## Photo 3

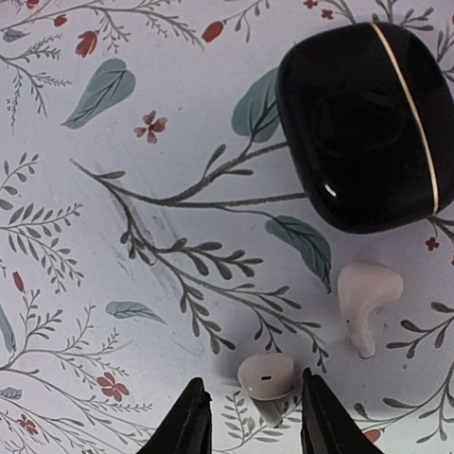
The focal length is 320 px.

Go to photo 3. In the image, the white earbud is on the right.
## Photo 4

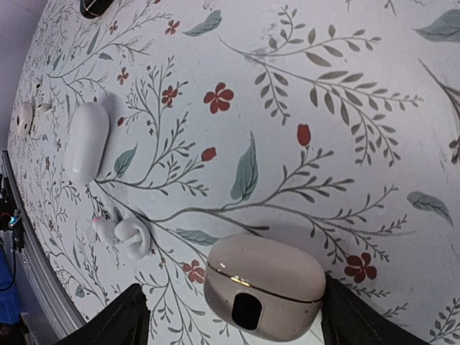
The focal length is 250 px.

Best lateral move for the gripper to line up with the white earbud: left.
